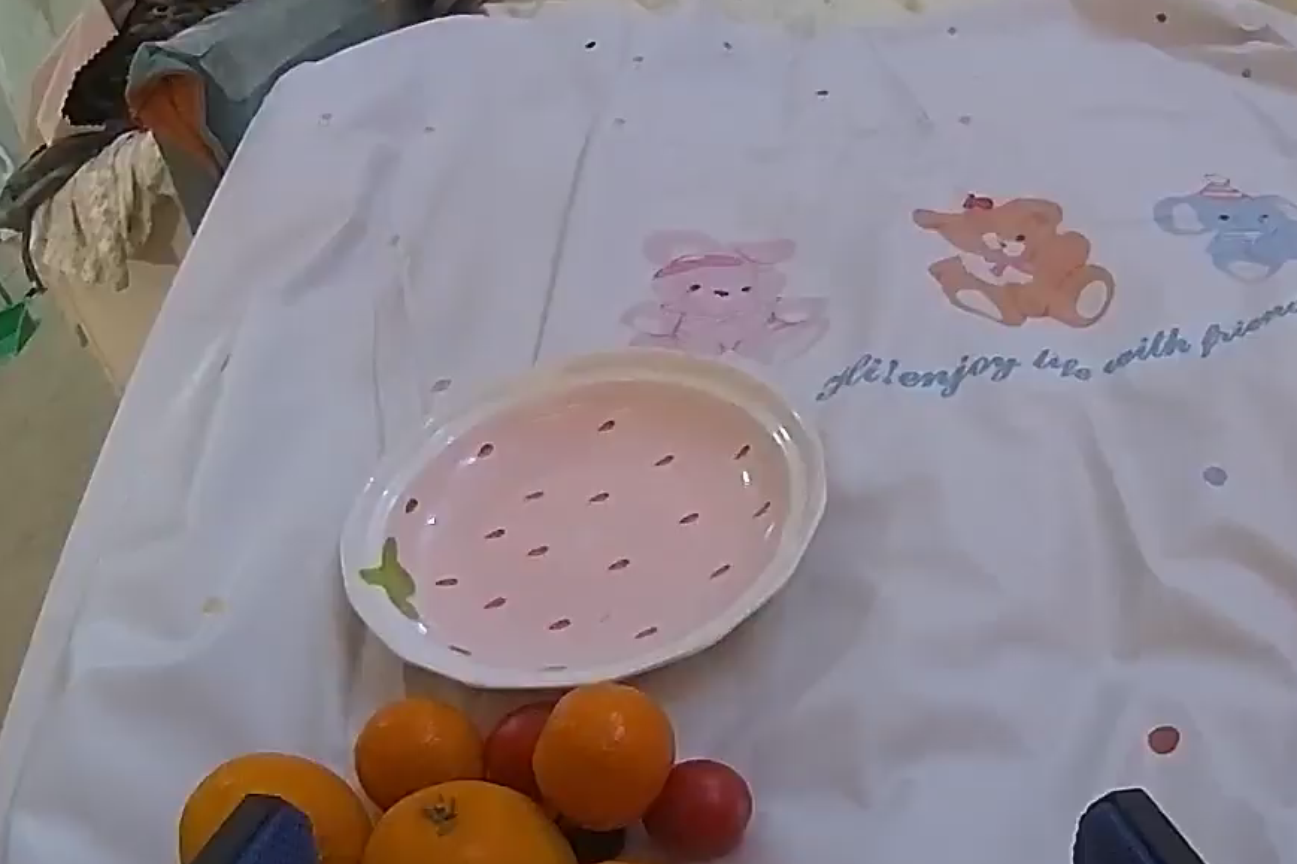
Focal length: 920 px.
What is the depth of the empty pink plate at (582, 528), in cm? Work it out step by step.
Physical size: about 19.7 cm
Opposite edges: (343, 586), (825, 458)
Size in the image = sqrt((825 - 343)^2 + (586 - 458)^2) = 499 px
Distance from the camera = focal length * physical size / size in the image = 920 * 19.7 / 499 = 36.3 cm
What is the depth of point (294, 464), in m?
0.425
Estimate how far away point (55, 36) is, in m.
2.231
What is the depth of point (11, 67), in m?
2.069
